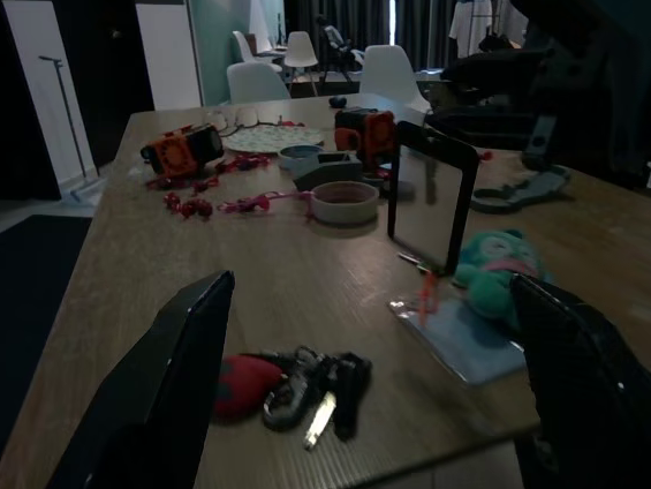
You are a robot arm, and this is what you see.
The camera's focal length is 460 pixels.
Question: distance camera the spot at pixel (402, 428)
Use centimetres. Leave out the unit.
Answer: 27.9

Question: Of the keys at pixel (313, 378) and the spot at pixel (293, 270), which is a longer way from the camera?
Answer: spot at pixel (293, 270)

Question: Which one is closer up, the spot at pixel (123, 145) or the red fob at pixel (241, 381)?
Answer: red fob at pixel (241, 381)

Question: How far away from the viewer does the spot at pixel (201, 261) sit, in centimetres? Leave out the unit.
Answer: 46.2

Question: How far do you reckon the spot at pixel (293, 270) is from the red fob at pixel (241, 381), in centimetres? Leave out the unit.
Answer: 16.3

